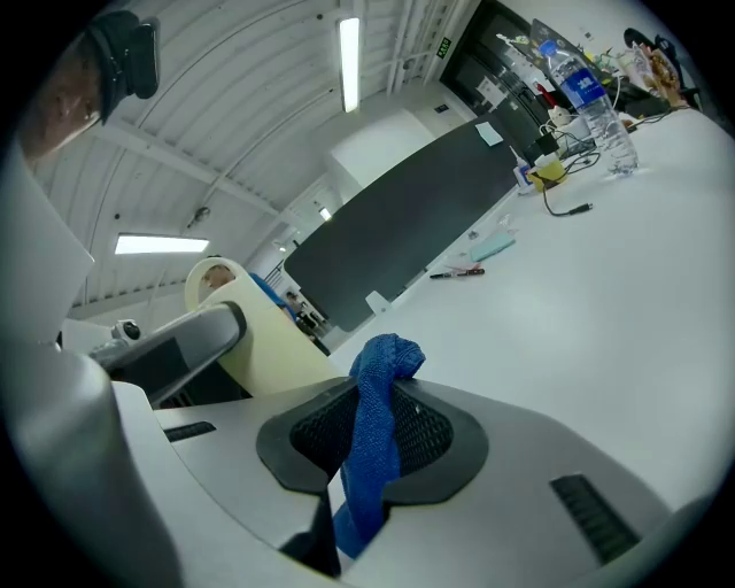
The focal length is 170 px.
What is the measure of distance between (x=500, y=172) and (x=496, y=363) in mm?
556

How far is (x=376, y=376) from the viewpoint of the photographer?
9.0cm

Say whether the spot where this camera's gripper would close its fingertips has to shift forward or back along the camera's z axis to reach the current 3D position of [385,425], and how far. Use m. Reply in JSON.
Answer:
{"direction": "back", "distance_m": 0.025}

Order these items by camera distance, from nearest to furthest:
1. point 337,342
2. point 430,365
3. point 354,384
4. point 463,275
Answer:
point 354,384 < point 430,365 < point 463,275 < point 337,342

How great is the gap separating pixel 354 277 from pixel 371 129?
276.8 cm

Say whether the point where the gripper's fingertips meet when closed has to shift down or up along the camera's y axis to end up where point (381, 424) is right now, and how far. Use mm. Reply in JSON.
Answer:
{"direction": "down", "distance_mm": 22}

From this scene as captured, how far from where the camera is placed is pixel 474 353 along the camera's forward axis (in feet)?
0.476

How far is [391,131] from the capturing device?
198.1 cm

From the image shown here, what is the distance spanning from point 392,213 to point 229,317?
376 mm

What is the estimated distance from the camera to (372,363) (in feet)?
0.309

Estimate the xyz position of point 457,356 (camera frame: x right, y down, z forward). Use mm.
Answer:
(81, 67, 158)

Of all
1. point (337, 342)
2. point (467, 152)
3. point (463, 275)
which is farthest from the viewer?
point (337, 342)

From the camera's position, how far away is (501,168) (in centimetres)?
38.4

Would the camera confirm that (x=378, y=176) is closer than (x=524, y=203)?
No

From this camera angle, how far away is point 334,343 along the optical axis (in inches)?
135.92

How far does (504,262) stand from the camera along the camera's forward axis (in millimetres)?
216

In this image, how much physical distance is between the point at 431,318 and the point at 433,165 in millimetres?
377

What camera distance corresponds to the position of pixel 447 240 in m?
0.408

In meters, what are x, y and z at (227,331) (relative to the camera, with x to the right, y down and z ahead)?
(-0.085, 0.024, 0.080)

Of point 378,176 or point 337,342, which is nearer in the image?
point 378,176

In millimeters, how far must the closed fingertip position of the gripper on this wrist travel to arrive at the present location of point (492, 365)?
104

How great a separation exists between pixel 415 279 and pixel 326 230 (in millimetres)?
241

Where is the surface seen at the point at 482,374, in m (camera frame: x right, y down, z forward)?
(0.088, 0.070, 0.121)

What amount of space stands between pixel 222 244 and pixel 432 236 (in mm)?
3586

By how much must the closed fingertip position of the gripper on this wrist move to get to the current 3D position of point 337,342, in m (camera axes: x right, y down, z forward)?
(-0.807, 1.042, 3.355)

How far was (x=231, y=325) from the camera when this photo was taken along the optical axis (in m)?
0.082

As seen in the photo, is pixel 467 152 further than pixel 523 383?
Yes
